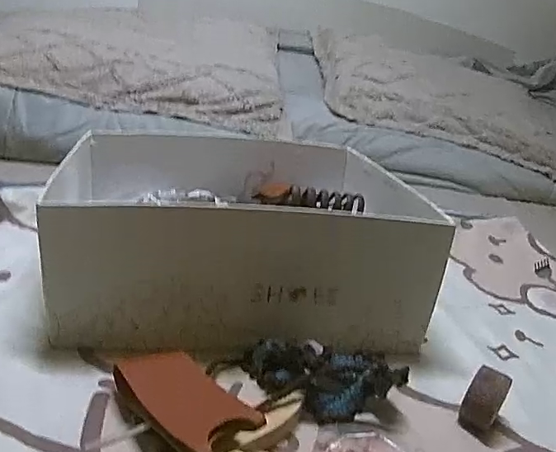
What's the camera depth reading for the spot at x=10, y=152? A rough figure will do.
around 80 cm
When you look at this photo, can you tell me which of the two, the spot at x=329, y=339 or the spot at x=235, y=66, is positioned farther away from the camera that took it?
the spot at x=235, y=66
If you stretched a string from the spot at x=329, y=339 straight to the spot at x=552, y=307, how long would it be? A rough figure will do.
around 34 cm
